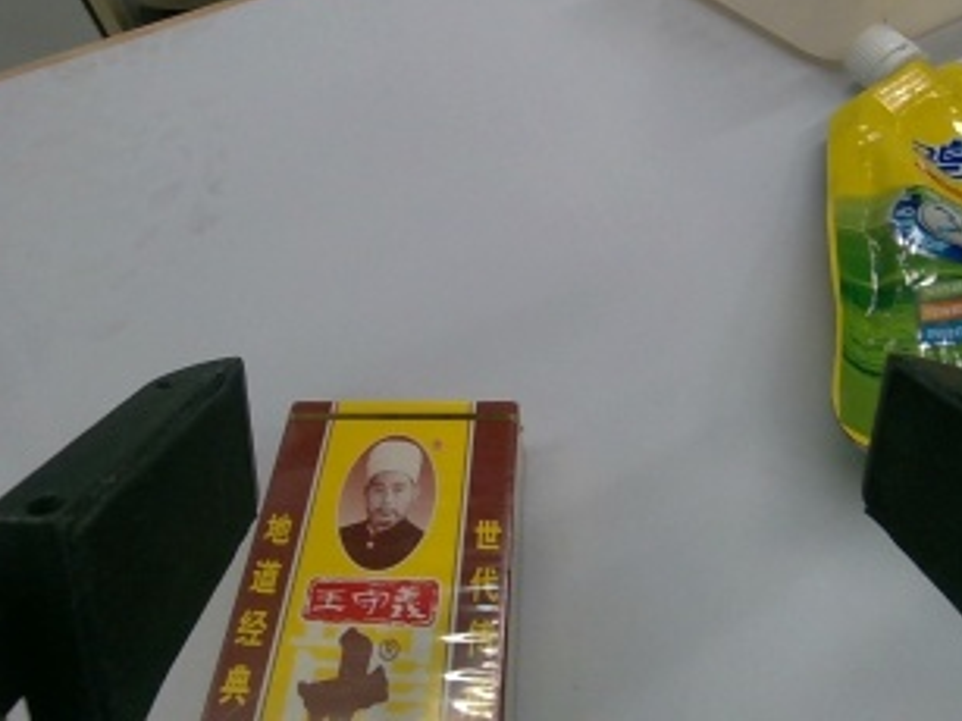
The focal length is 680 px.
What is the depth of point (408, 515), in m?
0.152
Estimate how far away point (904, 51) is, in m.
0.249
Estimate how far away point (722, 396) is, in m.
0.190
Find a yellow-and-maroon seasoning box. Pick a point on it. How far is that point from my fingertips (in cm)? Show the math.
Where the fingertips would meet: pixel (544, 390), depth ≈ 11.4 cm
Yellow-and-maroon seasoning box: pixel (368, 625), depth ≈ 13.8 cm
Forward = object depth − fingertip depth = 13.8 − 11.4 = 2.4 cm
Right of the fingertips ≈ -3.4 cm
Down from the fingertips ≈ 5.0 cm
Total distance = √(forward² + right² + down²) = √(2.4² + (-3.4)² + 5.0²) = 6.5 cm
